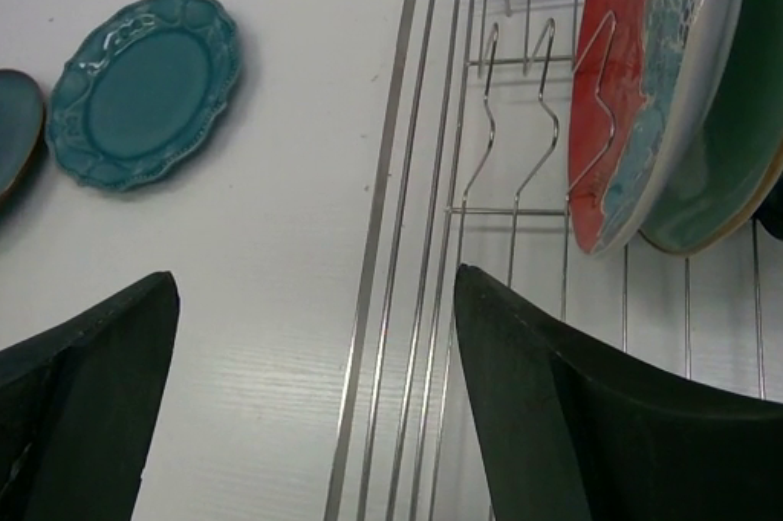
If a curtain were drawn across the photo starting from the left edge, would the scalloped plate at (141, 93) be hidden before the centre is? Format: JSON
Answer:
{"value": "yes"}
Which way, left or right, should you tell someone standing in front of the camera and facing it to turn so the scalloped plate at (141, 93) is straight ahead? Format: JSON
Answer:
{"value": "right"}
